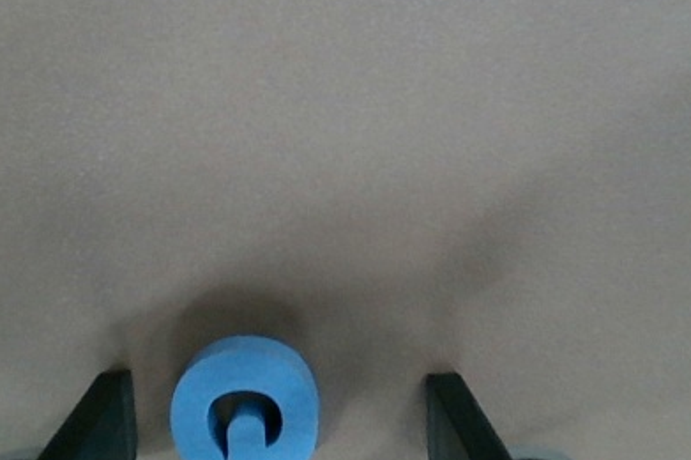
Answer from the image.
gripper tip distance to the blue C-like letter	2 cm
